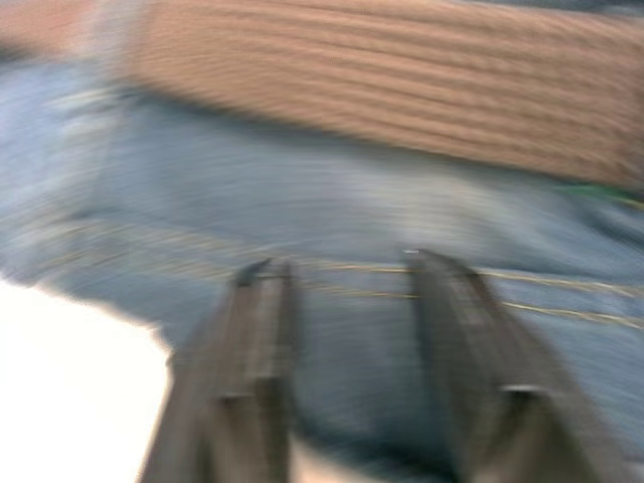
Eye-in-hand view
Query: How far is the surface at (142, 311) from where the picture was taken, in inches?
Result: Approximately 4.6 inches
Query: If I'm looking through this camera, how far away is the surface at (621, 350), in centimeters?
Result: Approximately 8.9 centimeters
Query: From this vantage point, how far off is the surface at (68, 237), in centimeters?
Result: Approximately 11.9 centimeters
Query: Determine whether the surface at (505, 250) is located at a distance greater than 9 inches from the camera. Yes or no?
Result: No
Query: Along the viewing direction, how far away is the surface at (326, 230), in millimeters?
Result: Approximately 108 millimeters
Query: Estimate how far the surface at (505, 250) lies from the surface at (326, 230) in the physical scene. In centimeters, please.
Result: Approximately 4.6 centimeters
